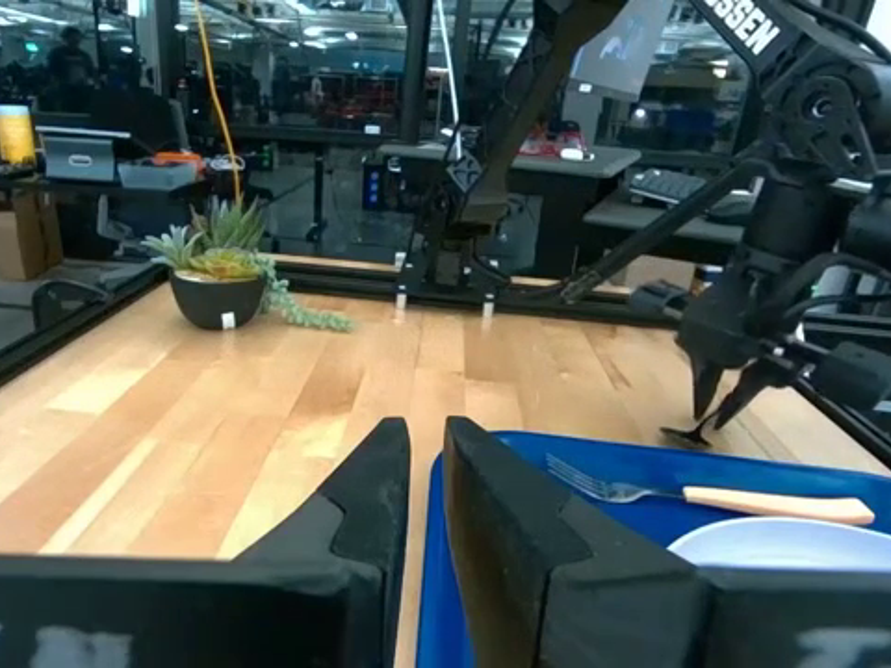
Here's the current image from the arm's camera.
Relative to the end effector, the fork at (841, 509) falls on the right.
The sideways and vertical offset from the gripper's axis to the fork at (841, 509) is 0.302 metres to the right and 0.184 metres down.
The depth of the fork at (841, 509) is 0.392 metres.
